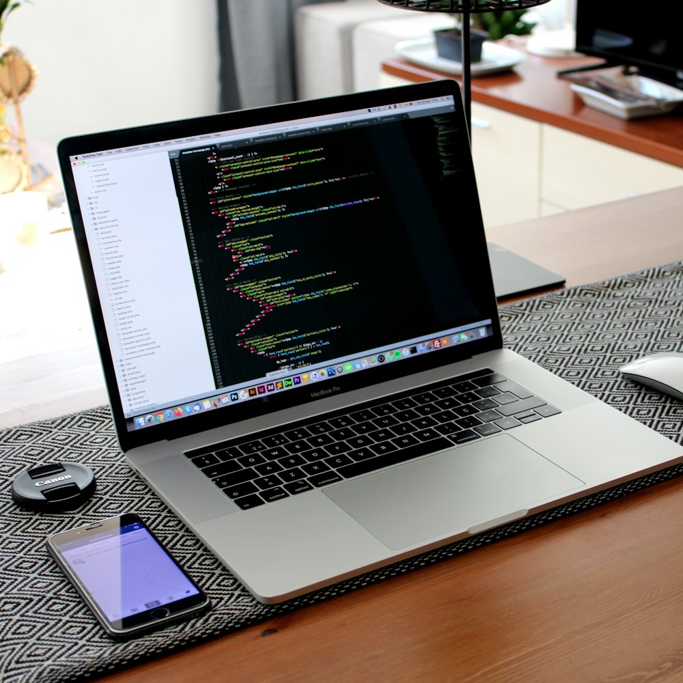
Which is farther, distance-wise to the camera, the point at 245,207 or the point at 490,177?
the point at 490,177

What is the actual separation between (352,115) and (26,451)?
0.43 m

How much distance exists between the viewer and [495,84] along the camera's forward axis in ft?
8.04

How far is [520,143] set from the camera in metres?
2.33

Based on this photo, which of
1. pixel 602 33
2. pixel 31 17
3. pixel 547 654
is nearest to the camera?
pixel 547 654

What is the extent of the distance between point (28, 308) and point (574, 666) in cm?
97

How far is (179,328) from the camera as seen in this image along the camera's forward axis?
0.80m

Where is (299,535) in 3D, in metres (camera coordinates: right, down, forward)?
(-0.03, 0.14, 0.68)

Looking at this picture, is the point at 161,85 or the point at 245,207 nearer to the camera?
the point at 245,207

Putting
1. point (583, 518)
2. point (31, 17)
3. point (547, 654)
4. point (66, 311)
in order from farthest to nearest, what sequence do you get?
point (31, 17)
point (66, 311)
point (583, 518)
point (547, 654)

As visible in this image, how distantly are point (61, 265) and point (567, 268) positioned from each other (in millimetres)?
782

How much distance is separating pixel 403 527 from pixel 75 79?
10.8ft

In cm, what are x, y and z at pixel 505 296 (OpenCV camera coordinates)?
(20, -5, 110)

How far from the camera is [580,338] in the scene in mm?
988

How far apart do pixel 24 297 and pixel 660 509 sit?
3.20ft

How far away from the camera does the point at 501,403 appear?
0.84 meters

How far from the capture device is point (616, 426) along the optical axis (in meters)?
0.80

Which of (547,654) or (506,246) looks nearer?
(547,654)

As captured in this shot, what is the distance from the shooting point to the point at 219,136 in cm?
81

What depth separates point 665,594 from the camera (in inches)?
25.0

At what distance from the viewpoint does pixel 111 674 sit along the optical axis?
0.59 meters

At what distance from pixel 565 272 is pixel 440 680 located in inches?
27.9

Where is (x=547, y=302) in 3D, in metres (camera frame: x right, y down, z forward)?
(0.24, -0.05, 1.08)
